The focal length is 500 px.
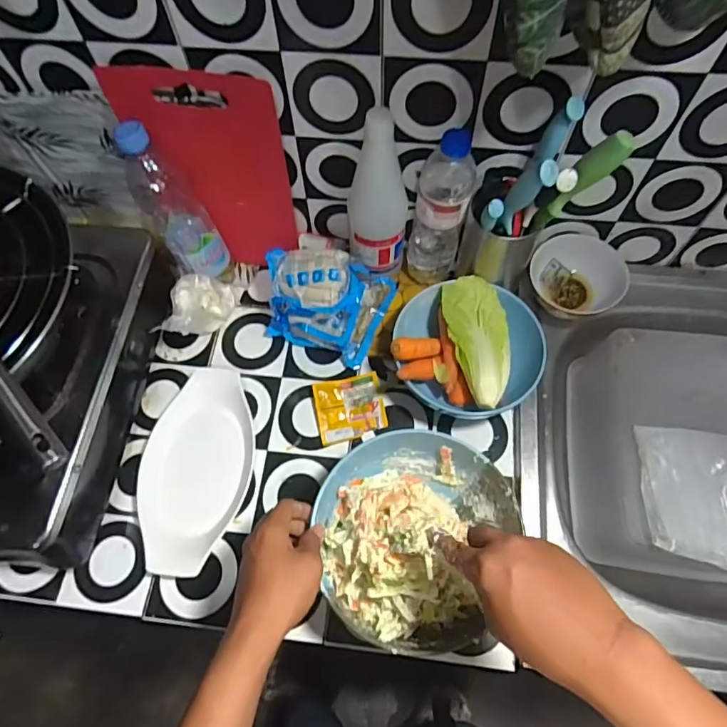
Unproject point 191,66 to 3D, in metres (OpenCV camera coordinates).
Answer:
(-0.178, -0.306, 0.520)

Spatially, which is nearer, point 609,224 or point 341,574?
point 341,574

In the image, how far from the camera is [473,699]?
1159 mm

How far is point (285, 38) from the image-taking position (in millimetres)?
485

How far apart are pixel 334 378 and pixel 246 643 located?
352 millimetres

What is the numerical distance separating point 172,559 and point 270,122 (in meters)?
0.49

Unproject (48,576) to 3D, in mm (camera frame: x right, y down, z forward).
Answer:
(-357, 242, 573)

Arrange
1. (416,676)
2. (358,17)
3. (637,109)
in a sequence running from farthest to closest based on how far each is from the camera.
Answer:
(416,676) > (637,109) > (358,17)

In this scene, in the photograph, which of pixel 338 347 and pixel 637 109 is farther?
pixel 338 347

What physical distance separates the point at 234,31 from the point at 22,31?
227mm

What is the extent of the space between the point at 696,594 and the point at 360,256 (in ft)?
1.97

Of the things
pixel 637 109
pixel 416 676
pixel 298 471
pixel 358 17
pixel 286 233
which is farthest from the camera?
pixel 416 676

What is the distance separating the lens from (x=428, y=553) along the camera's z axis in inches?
16.29

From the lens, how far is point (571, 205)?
0.64 metres

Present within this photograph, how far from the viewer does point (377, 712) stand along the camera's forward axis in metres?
1.21

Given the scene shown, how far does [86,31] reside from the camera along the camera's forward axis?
1.655 ft

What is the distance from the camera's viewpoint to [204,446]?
0.61 m

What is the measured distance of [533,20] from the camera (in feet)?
1.03

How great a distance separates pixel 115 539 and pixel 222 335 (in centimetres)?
28.5

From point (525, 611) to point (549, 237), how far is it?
19.79 inches

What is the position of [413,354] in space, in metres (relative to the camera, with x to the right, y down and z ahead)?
(0.057, -0.010, 0.582)

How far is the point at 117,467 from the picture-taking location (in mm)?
601

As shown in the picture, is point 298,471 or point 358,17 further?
point 298,471
